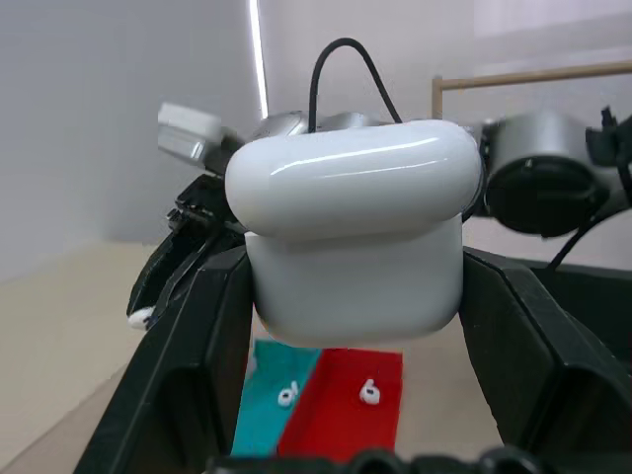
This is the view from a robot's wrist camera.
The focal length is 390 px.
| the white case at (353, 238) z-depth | 86 mm |
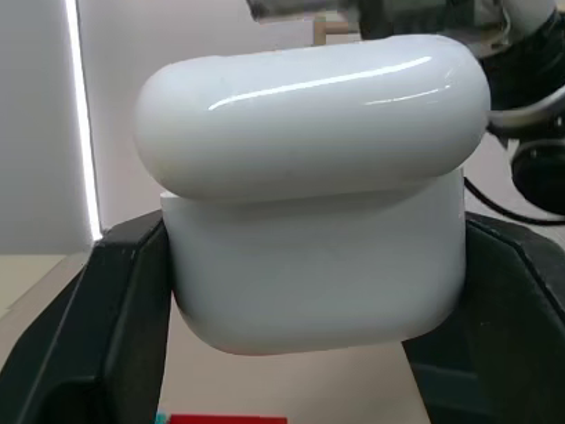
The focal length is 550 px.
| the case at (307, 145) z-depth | 75 mm |
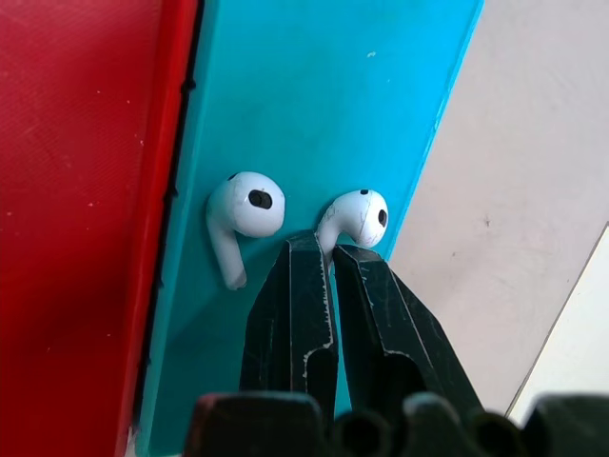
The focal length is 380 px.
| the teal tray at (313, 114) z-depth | 90 mm |
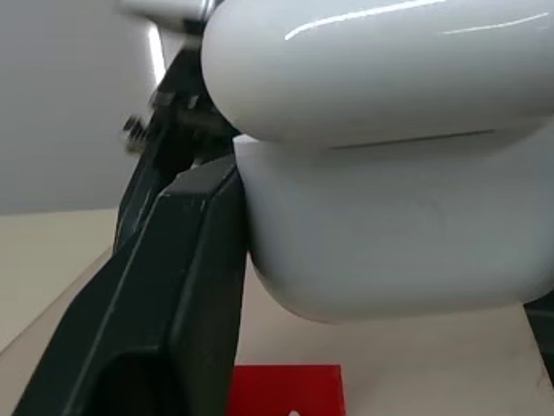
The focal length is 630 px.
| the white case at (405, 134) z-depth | 80 mm |
